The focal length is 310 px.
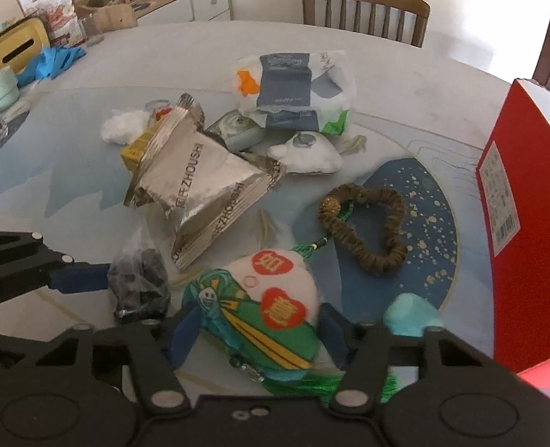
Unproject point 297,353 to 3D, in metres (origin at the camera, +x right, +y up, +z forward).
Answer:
(0.011, -0.060, 0.137)

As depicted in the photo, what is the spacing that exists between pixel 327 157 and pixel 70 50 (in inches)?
25.26

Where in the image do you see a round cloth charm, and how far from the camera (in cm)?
[267, 311], 14.4 cm

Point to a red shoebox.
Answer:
(535, 218)

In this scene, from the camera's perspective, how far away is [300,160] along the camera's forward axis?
0.781ft

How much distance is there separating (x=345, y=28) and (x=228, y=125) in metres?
0.998

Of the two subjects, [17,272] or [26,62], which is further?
[26,62]

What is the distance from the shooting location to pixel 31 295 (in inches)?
7.45

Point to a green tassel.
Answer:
(308, 388)

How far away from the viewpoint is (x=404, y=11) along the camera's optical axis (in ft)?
2.778

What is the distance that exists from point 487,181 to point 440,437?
0.259 metres

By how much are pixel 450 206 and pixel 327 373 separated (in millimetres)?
173

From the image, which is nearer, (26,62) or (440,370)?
(440,370)

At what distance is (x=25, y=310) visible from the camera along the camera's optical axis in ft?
0.595

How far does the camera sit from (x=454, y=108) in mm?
337

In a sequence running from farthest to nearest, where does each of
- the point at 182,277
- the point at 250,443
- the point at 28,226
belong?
1. the point at 28,226
2. the point at 182,277
3. the point at 250,443

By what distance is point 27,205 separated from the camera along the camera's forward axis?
0.825ft

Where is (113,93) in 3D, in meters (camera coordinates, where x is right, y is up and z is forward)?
(-0.231, 0.191, 0.380)

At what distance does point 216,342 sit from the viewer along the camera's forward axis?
0.173 m

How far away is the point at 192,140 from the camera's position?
0.205 meters
